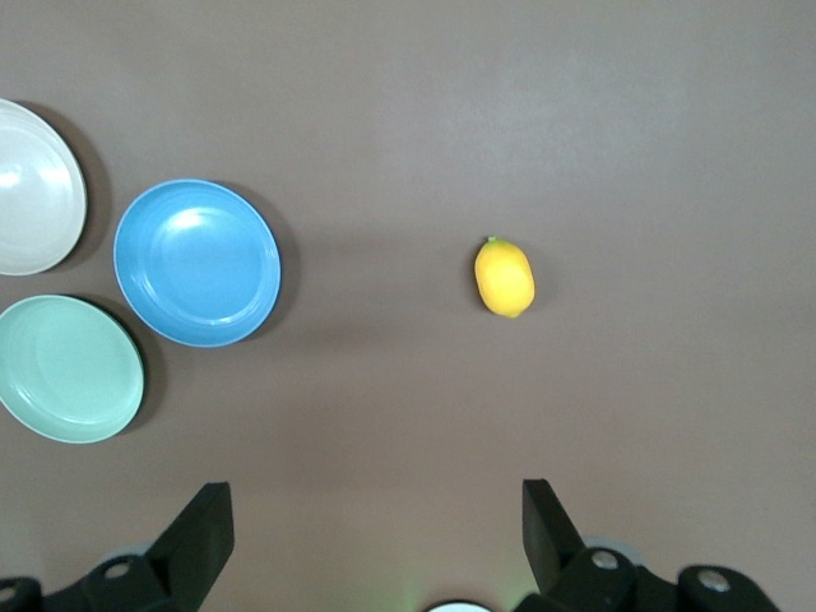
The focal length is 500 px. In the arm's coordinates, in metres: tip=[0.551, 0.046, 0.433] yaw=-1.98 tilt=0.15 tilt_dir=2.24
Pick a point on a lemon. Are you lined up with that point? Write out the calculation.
Lemon: at (505, 281)
Going straight down, the gripper lands at: (423, 268)
Gap right in the picture: about 0.090 m
Gap up in the picture: about -0.004 m
Picture right, in the arm's axes = (cos(yaw), sin(yaw)) = (cos(-1.98), sin(-1.98)) = (-0.398, -0.917)
Picture up, in the arm's axes = (-sin(yaw), cos(yaw)) = (0.917, -0.398)
Move = gap right * picture right + gap up * picture up = 0.090 * (-0.398, -0.917) + (-0.004) * (0.917, -0.398) = (-0.039, -0.081) m
Target = tip + move = (0.551, 0.046) + (-0.039, -0.081) = (0.512, -0.035) m
Distance to move = sqrt((-0.039)^2 + (-0.081)^2) = 0.090 m
Lined up (within 0.02 m)? 0.090 >= 0.02, so no
